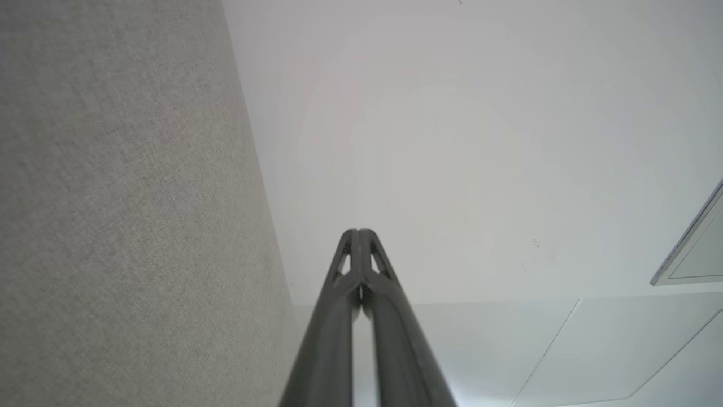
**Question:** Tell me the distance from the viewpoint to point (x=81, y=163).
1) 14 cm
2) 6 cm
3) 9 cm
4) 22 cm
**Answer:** 1)

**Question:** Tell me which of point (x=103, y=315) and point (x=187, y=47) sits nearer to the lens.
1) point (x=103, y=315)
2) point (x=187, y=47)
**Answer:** 1)

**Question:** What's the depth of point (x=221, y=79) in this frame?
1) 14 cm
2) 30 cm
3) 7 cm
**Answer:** 2)

